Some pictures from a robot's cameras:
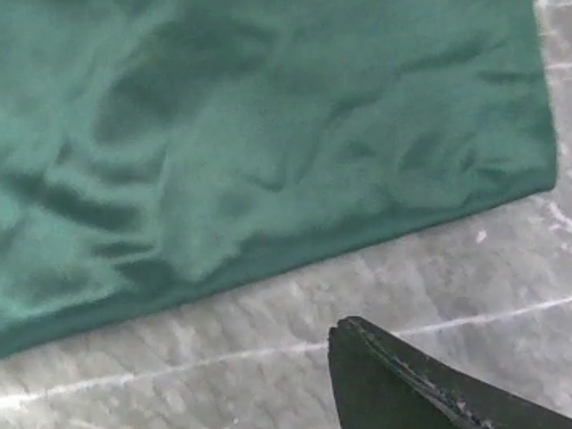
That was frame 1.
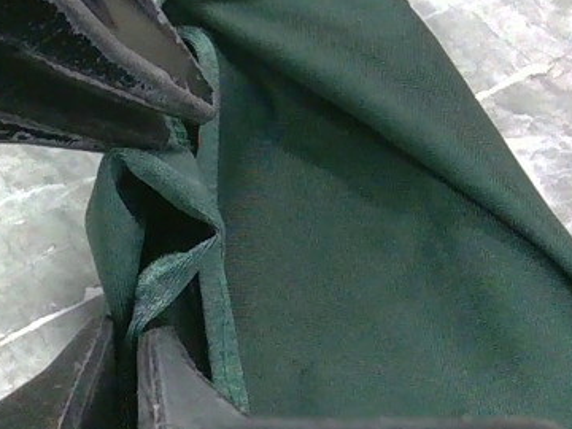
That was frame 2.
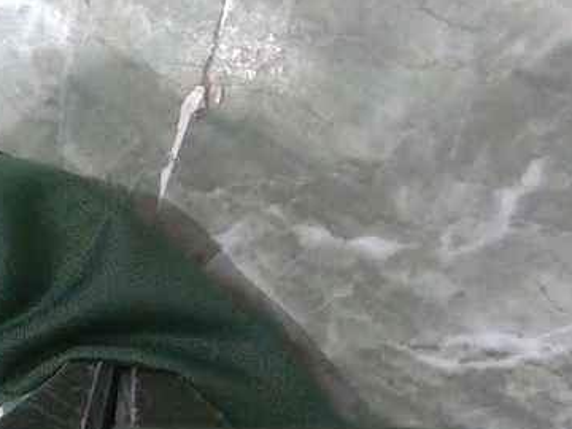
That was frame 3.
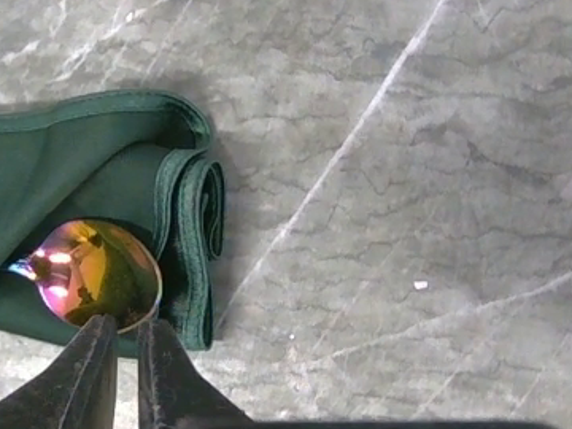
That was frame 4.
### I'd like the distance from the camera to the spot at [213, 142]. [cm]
26.1

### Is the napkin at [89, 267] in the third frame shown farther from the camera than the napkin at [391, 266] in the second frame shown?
nope

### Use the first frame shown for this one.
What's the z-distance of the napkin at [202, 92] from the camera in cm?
25.8

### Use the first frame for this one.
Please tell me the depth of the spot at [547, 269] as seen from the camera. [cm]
31.3

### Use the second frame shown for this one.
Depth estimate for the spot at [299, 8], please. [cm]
20.1

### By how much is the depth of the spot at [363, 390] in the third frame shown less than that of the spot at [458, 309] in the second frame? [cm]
5.2

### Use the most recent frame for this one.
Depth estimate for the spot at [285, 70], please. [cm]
25.7

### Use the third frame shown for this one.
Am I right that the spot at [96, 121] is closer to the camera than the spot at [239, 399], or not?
nope

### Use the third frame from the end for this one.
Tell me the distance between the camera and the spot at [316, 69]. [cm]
19.1

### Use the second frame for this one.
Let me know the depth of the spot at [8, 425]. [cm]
8.0

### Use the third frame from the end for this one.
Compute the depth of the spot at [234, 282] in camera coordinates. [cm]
17.9

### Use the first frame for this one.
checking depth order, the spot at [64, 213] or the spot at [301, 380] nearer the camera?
spot at [64, 213]

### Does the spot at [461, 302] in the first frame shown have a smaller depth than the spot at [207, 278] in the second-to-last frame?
nope

